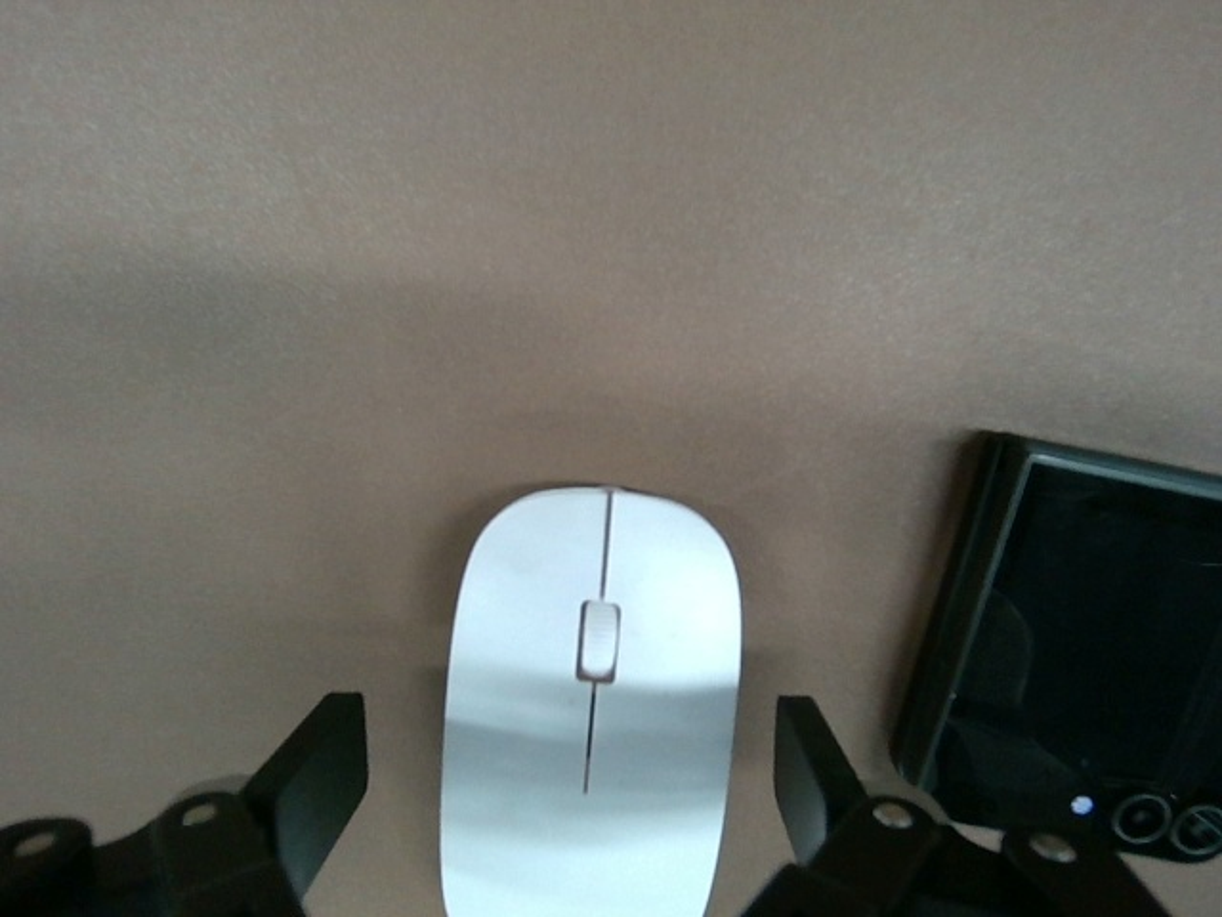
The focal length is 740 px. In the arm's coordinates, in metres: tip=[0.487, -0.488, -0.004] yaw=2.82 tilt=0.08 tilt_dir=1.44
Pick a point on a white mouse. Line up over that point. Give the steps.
White mouse: at (592, 709)
Spot straight below the gripper: (570, 746)
Offset right in the image ≈ 0.006 m
Offset up in the image ≈ 0.021 m
Image right, in the arm's axes = (cos(yaw), sin(yaw)) = (cos(2.82), sin(2.82)) = (-0.949, 0.316)
Image up, in the arm's axes = (-sin(yaw), cos(yaw)) = (-0.316, -0.949)
Move = offset right · image right + offset up · image up = 0.006 · (-0.949, 0.316) + 0.021 · (-0.316, -0.949) = (-0.012, -0.018) m
Target = tip + move = (0.487, -0.488) + (-0.012, -0.018) = (0.475, -0.506) m
Distance to move = √((-0.012)² + (-0.018)²) = 0.022 m
Already lined up (within 0.02 m)? 0.022 ≥ 0.02, so no
